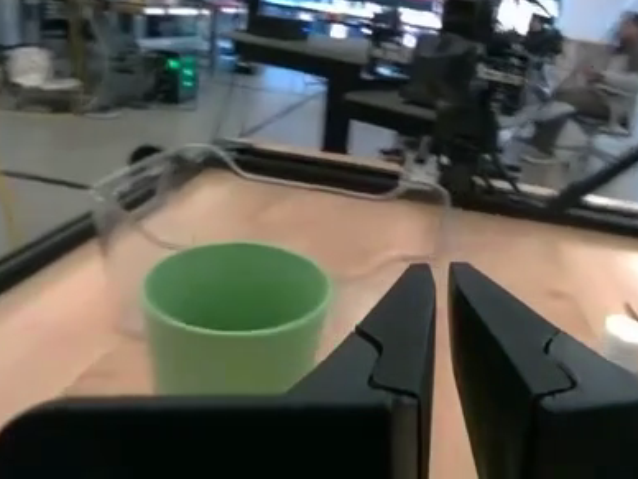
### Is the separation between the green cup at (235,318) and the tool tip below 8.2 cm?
no

